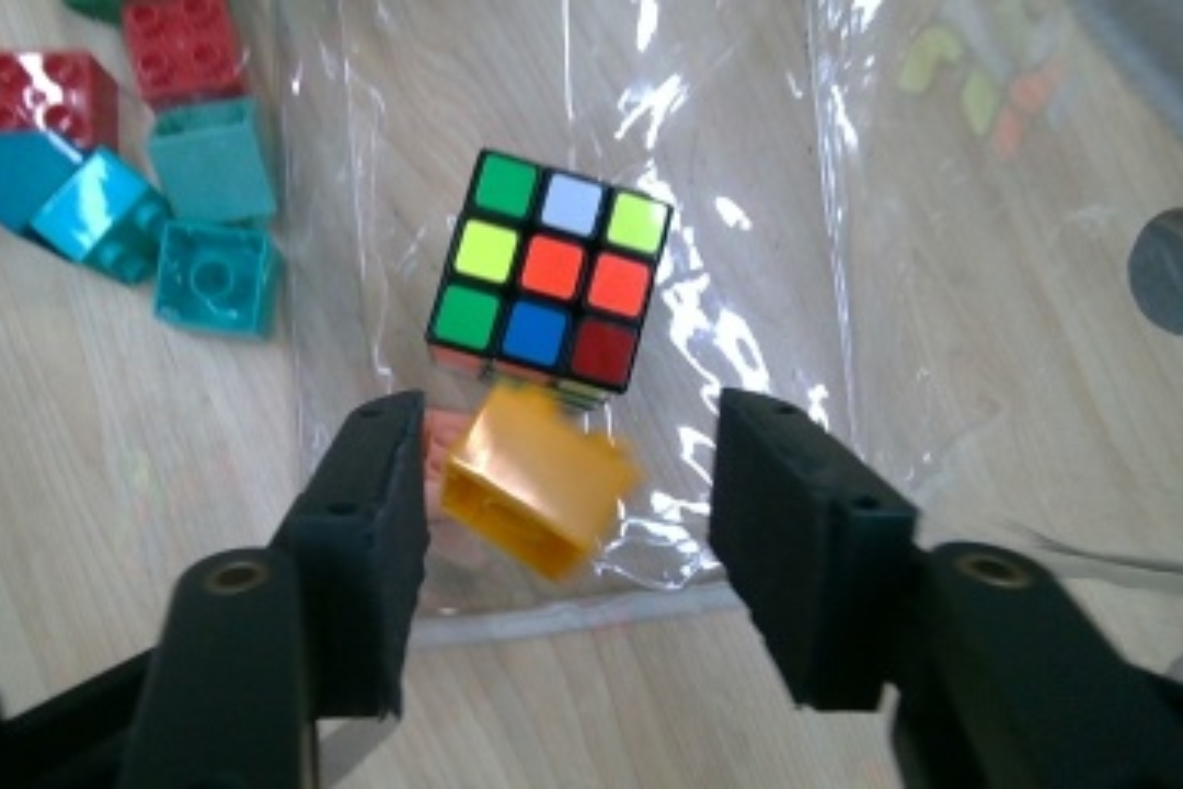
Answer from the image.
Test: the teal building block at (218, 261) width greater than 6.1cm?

No

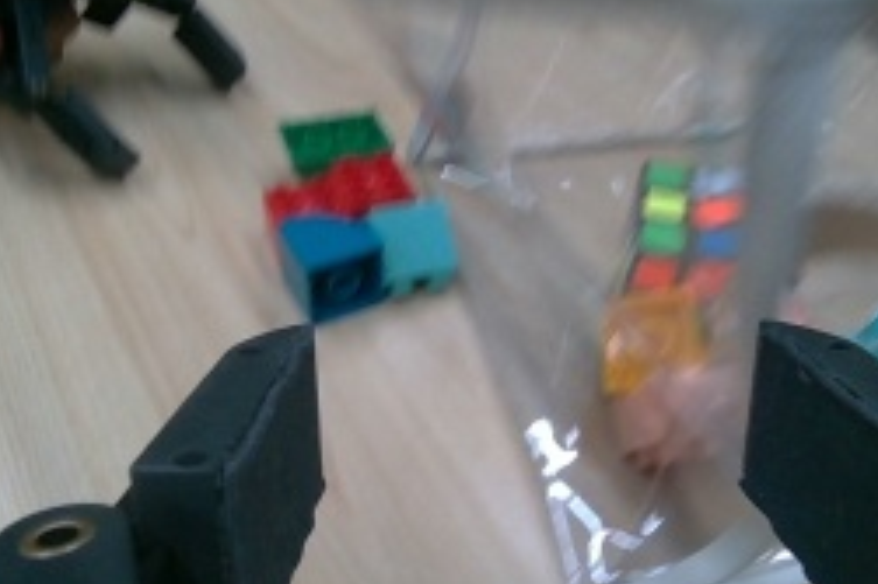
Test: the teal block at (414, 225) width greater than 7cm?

No

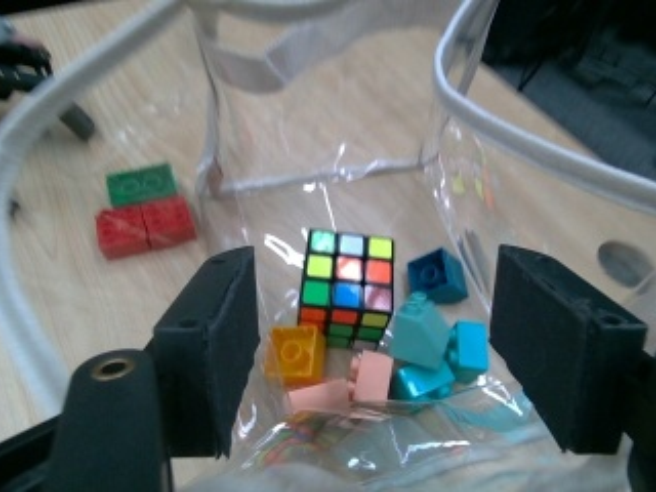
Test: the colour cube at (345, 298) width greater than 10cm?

No

